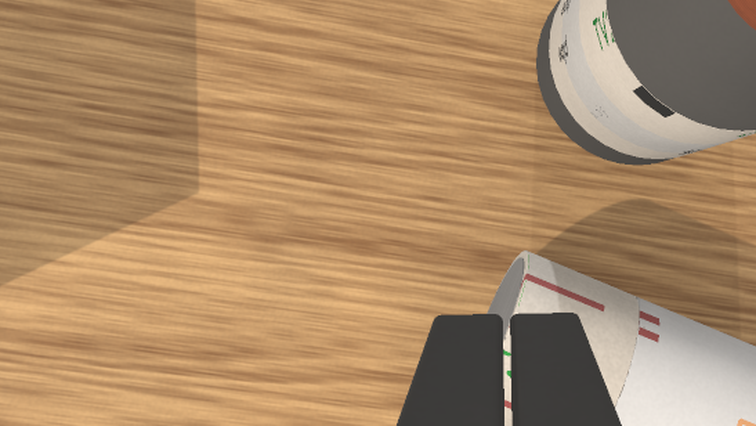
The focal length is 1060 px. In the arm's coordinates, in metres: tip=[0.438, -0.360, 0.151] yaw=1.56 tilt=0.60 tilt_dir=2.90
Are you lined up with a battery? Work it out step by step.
Battery: at (658, 356)
Going straight down, the gripper lands at: (415, 300)
Error right in the picture ~ 0.042 m
Error up in the picture ~ -0.011 m
Picture right, in the arm's axes = (cos(yaw), sin(yaw)) = (cos(1.56), sin(1.56)) = (0.011, 1.000)
Picture up, in the arm's axes = (-sin(yaw), cos(yaw)) = (-1.000, 0.011)
Move = error right * picture right + error up * picture up = 0.042 * (0.011, 1.000) + (-0.011) * (-1.000, 0.011) = (0.011, 0.042) m
Goal = tip + move = (0.438, -0.360) + (0.011, 0.042) = (0.449, -0.318) m
Length of the move = sqrt(0.011**2 + 0.042**2) = 0.043 m
Lined up (within 0.02 m)? 0.043 >= 0.02, so no
